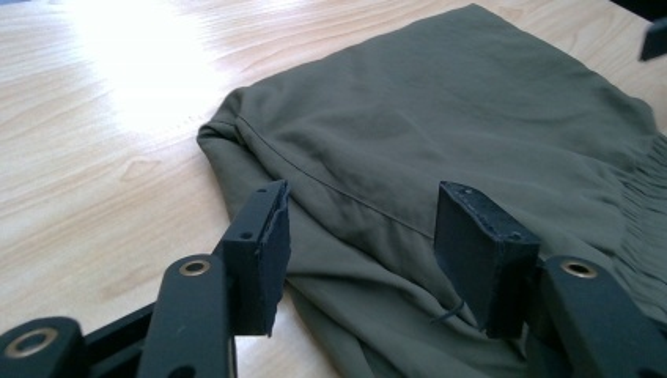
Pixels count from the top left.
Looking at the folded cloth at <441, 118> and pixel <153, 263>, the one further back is the folded cloth at <441, 118>.
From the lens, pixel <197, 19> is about 27.6 cm away.
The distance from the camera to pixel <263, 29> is 28.5 cm.
